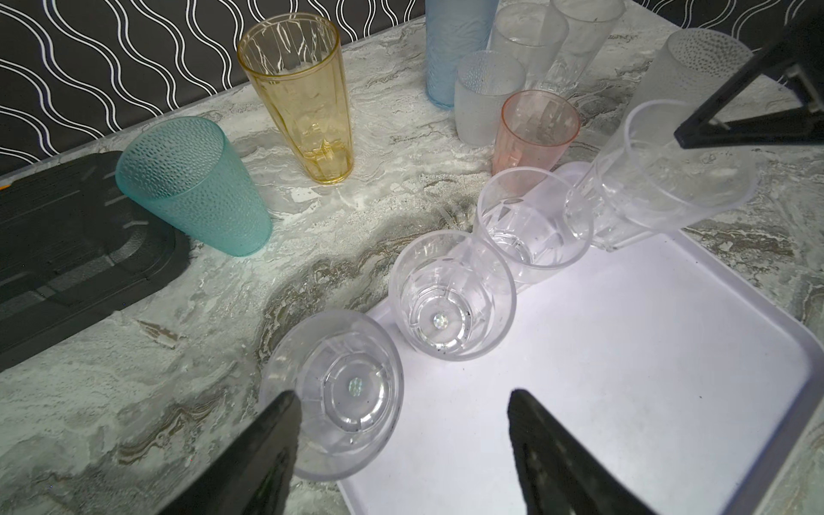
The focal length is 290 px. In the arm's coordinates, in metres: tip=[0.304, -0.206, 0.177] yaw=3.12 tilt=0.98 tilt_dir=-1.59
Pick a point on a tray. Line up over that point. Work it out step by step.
Tray: at (623, 356)
Where the gripper would land: (407, 413)
Offset right in the picture ≈ 0.188 m
Offset up in the picture ≈ 0.040 m
Picture right, in the arm's axes = (cos(yaw), sin(yaw)) = (cos(3.12), sin(3.12)) = (-1.000, 0.022)
Picture up, in the arm's axes = (-sin(yaw), cos(yaw)) = (-0.022, -1.000)
Move = offset right · picture right + offset up · picture up = 0.188 · (-1.000, 0.022) + 0.040 · (-0.022, -1.000) = (-0.189, -0.036) m
Target = tip + move = (0.304, -0.206) + (-0.189, -0.036) = (0.115, -0.242) m
Length of the move = √((-0.189)² + (-0.036)²) = 0.192 m
Lined up before the move (within 0.02 m)? 0.192 ≥ 0.02, so no
